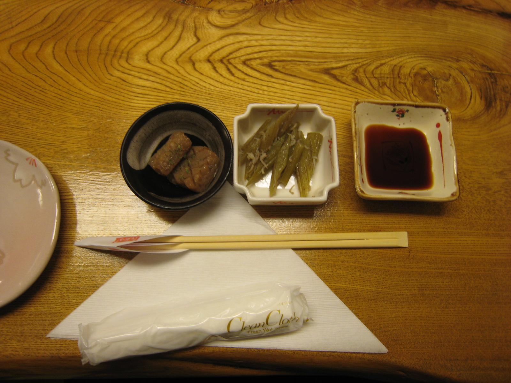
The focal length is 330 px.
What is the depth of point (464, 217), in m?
0.234
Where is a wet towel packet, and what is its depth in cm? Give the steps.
Pixel: (194, 323)
Endpoints: (78, 343), (305, 303)
Size in pixels = √((305 − 78)² + (343 − 303)²) = 230 px
Actual size ≈ 14.1 cm
Depth = focal length × actual size ÷ size in pixels = 330 × 14.1 ÷ 230 = 20.2 cm
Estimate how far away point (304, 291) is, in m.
0.215
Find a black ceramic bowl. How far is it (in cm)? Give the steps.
Pixel: (157, 137)
Endpoints: (130, 187), (217, 117)
Size in pixels = √((217 − 130)² + (187 − 117)²) = 112 px
Actual size ≈ 7.5 cm
Depth = focal length × actual size ÷ size in pixels = 330 × 7.5 ÷ 112 = 22.1 cm
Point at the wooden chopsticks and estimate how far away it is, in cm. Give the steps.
Pixel: (277, 241)
Endpoints: (125, 245), (406, 239)
Size in pixels = √((406 − 125)² + (245 − 239)²) = 281 px
Actual size ≈ 18.8 cm
Depth = focal length × actual size ÷ size in pixels = 330 × 18.8 ÷ 281 = 22.1 cm
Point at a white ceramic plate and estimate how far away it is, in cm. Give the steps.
Pixel: (403, 119)
Endpoints: (354, 103), (459, 188)
Size in pixels = √((459 − 354)² + (188 − 103)²) = 135 px
Actual size ≈ 9.7 cm
Depth = focal length × actual size ÷ size in pixels = 330 × 9.7 ÷ 135 = 23.7 cm
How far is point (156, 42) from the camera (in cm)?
25.5
